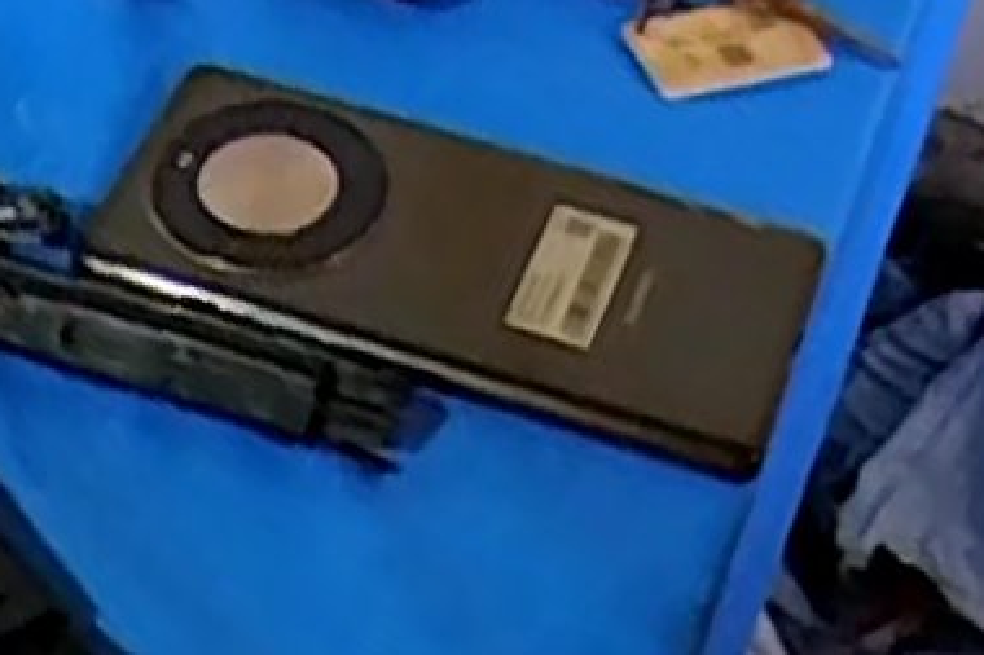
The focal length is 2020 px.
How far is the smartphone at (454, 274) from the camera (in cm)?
47.7
